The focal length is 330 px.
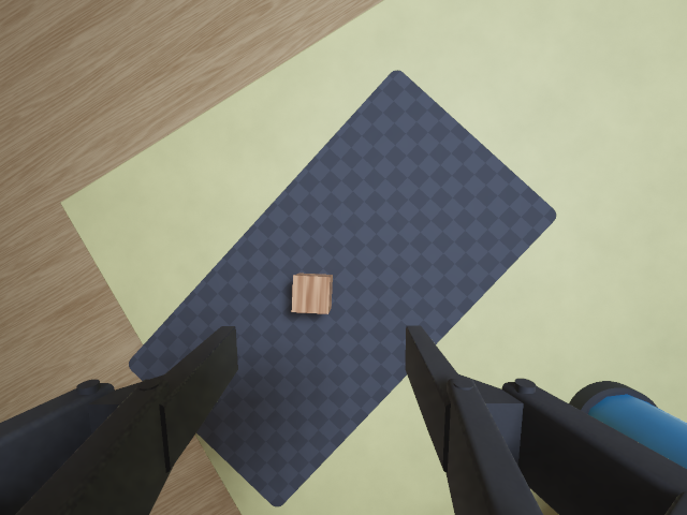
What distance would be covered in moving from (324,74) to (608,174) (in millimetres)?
327

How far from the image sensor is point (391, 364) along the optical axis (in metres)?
0.363

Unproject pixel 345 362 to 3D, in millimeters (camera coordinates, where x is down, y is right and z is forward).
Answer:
(117, 2, 366)

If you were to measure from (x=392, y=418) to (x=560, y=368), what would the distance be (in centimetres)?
19.2

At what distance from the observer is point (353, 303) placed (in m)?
0.364

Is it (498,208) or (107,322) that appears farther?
(107,322)

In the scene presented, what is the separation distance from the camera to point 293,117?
0.366 m

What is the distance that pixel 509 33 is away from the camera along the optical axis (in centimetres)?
35.4

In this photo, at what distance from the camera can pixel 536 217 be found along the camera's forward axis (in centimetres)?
35.5

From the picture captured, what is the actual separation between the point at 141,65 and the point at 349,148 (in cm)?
141.1

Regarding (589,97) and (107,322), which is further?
(107,322)

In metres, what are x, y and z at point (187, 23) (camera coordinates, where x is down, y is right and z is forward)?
(-0.935, -0.622, 1.301)

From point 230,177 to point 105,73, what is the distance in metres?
1.420

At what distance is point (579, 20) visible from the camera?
35.1cm

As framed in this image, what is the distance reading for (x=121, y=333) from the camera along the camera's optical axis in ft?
4.357

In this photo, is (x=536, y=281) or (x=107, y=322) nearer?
(x=536, y=281)

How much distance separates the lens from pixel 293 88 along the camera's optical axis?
36.5cm
